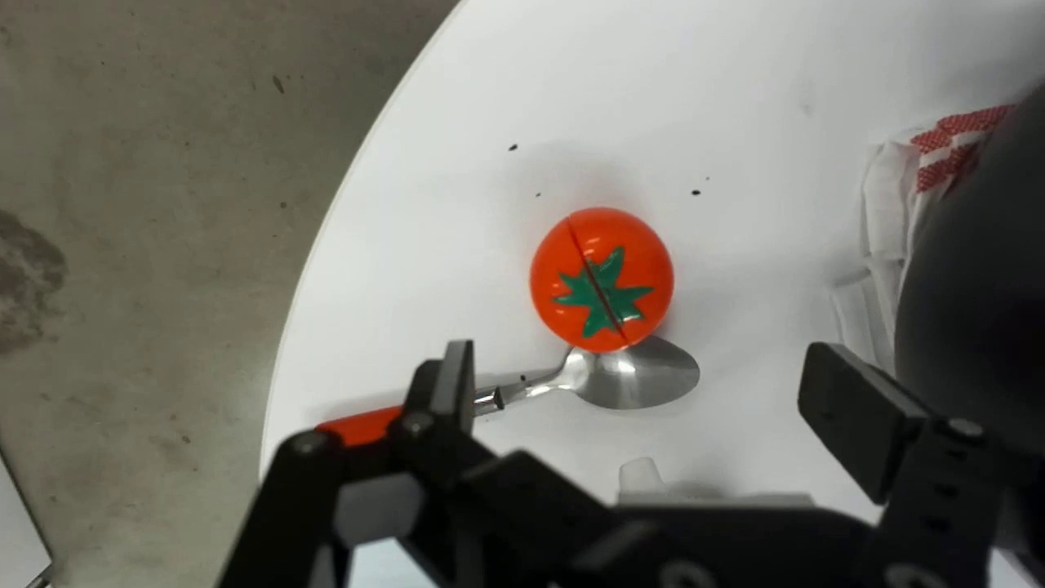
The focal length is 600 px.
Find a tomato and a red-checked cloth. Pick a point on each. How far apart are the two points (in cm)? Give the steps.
Tomato: pixel (600, 270), depth ≈ 22.4 cm
Red-checked cloth: pixel (923, 160), depth ≈ 22.5 cm
Difference across the image ≈ 12.8 cm
Depth difference = 22.5 − 22.4 = 0.1 cm
Total distance = √(difference across the image² + depth difference²) = √(12.8² + 0.1²) = 12.8 cm
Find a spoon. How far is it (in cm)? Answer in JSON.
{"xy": [640, 376], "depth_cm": 26.4}
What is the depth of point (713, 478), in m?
0.305
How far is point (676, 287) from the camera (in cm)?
27.4
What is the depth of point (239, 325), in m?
1.154
